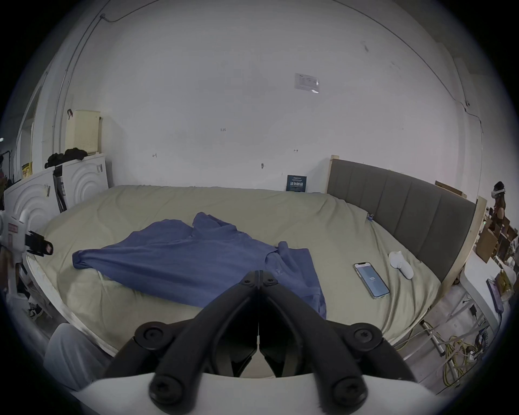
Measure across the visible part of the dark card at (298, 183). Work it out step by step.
Actual size ≈ 18.1 cm
Opposite edges: (286, 182), (306, 184)
Size in pixels = √((306 − 286)² + (184 − 182)²) = 20 px
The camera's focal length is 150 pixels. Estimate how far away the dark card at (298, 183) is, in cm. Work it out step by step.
Distance from the camera = focal length × actual size / size in pixels = 150 × 18.1 / 20 = 135.8 cm
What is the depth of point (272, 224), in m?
0.60
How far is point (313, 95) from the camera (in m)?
1.03
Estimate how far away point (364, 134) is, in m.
1.16
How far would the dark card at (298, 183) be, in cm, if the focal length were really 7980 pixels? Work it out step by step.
Distance from the camera = focal length × actual size / size in pixels = 7980 × 18.1 / 20 = 7221.9 cm
